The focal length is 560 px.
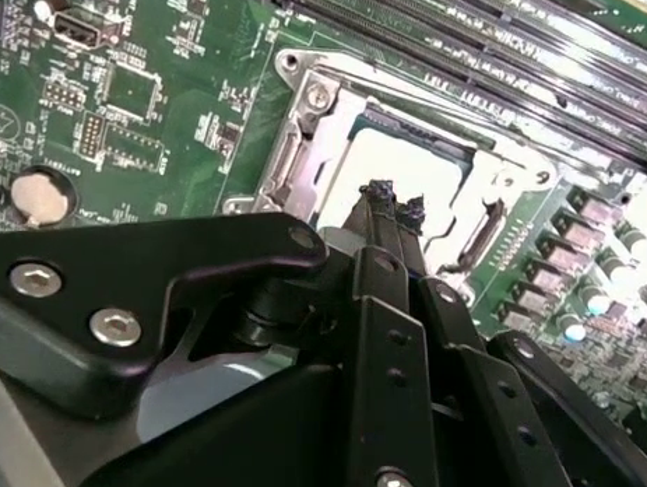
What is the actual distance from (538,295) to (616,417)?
0.279 ft

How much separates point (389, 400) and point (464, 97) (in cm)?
12.9

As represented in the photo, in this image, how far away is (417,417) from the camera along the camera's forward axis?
0.07m

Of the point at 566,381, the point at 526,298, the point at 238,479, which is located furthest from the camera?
the point at 526,298

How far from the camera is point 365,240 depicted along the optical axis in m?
0.14

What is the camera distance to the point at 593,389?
23.6cm

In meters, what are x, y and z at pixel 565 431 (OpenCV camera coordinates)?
(0.045, 0.035, 0.100)

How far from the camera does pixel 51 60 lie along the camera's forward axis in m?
0.18

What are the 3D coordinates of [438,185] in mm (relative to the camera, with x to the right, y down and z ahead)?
(39, -19, 187)

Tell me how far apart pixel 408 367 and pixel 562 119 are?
0.13 metres

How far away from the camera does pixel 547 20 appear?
16.5 centimetres

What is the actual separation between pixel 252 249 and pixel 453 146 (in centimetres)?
10.6

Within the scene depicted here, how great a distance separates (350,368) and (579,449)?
49mm

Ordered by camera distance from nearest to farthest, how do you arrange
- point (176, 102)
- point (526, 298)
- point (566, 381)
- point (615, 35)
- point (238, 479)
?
point (238, 479), point (566, 381), point (615, 35), point (176, 102), point (526, 298)

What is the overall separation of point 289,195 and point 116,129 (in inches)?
2.50

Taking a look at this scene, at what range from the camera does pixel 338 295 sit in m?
0.11

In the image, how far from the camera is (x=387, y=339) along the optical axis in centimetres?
9.0

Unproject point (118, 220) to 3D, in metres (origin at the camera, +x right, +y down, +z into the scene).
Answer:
(-0.077, -0.009, 0.210)

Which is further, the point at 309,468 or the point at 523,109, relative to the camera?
the point at 523,109

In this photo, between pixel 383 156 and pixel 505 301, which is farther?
pixel 505 301

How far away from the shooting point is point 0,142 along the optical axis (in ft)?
0.65

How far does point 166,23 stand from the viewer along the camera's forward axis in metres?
0.18
